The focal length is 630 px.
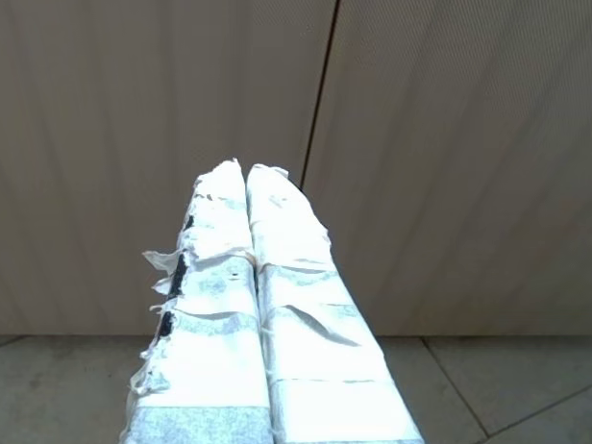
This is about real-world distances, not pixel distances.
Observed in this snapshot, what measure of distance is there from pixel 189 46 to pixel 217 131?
0.080 meters

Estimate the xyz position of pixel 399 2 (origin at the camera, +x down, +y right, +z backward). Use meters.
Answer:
(-0.126, 0.057, -0.372)

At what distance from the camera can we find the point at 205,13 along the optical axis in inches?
14.21

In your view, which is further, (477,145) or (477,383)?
(477,383)

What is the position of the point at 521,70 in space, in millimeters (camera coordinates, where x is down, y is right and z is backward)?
(-97, 141, -428)

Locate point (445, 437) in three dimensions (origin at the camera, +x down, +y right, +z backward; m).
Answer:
(0.254, 0.171, -0.770)

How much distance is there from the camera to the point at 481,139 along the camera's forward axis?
48.5cm

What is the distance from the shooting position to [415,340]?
83.8cm

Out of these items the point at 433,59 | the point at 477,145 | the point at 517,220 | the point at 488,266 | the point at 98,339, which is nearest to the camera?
the point at 433,59

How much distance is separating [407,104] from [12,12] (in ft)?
0.860

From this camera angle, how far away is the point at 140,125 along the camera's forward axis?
17.00 inches

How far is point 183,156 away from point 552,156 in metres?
0.279

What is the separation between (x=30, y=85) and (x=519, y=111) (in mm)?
334

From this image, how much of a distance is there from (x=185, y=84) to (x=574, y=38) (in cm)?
24.0

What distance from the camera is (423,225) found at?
0.576 meters

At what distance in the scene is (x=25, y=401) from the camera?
2.356 feet

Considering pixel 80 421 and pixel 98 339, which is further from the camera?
pixel 98 339

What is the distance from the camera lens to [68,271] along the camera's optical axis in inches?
23.47

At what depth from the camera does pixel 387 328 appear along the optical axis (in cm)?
76.9

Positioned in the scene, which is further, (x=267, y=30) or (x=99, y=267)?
(x=99, y=267)

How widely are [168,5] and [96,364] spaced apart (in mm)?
538

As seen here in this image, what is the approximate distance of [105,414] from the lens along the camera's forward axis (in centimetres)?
72.4

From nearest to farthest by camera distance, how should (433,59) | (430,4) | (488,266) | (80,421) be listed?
(430,4)
(433,59)
(488,266)
(80,421)
